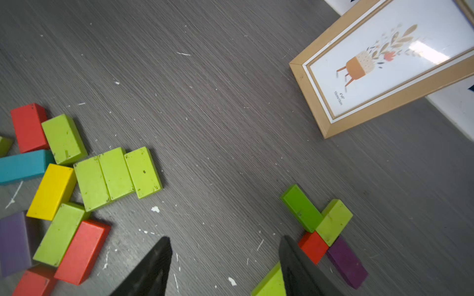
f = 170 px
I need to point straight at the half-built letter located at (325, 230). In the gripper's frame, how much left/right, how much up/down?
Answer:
right 13.0 centimeters and down 10.6 centimeters
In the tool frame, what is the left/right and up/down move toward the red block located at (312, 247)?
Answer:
right 10.9 centimeters and down 11.9 centimeters
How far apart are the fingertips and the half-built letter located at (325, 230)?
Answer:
19.3 centimeters
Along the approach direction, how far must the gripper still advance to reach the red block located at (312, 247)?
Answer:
8.0 centimeters
